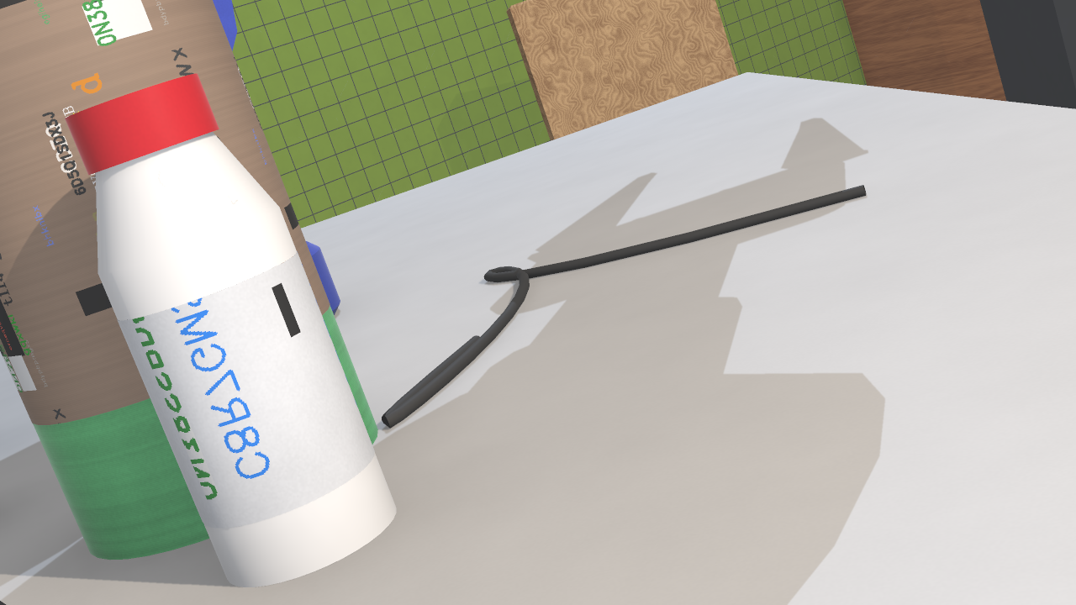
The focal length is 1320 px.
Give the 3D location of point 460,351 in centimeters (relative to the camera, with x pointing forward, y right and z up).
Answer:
(43.5, -2.6, -1.6)

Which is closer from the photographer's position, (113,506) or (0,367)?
(113,506)

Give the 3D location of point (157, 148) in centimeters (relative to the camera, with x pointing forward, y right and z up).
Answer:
(27.8, -8.0, 3.3)

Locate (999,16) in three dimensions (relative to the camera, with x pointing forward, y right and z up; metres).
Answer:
(2.766, 0.969, 0.602)

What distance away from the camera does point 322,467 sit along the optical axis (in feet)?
0.952

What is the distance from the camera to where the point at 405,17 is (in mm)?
3295

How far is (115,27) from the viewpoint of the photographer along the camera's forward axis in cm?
32.3

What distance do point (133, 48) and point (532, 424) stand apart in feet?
0.452

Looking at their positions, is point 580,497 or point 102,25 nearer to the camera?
point 580,497

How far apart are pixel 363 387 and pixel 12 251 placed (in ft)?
0.479

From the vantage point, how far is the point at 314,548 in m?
0.290

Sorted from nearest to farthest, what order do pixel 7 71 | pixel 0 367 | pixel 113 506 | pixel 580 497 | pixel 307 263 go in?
1. pixel 580 497
2. pixel 7 71
3. pixel 113 506
4. pixel 307 263
5. pixel 0 367

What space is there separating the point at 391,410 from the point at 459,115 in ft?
9.959

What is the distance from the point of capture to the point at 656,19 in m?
2.434

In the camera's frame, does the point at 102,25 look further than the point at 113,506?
No

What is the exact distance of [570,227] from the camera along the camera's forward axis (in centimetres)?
62.7

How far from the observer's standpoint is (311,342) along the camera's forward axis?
0.292 meters

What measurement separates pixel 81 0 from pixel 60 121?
0.098 feet

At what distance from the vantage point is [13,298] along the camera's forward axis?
333mm

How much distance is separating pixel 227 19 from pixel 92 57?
0.264m

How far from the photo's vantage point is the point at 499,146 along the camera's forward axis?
11.303 ft

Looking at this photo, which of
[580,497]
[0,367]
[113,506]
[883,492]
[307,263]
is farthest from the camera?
[0,367]

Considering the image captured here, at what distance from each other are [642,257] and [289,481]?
0.240 meters
